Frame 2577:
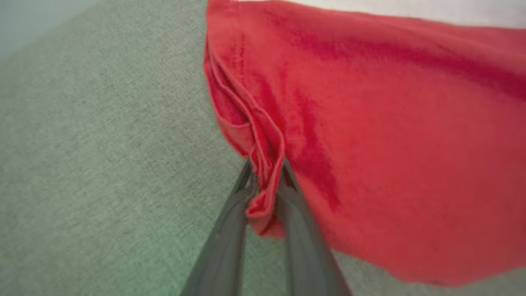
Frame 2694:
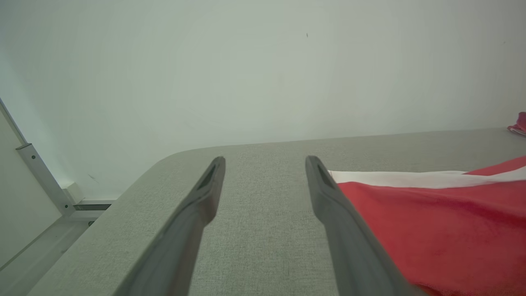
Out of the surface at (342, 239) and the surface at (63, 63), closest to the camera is the surface at (342, 239).
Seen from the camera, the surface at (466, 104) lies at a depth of 617mm.
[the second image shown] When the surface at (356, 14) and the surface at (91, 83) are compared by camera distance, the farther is the surface at (91, 83).
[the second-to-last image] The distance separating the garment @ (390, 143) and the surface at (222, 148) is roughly 93mm.
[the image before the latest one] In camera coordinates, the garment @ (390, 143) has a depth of 110mm.
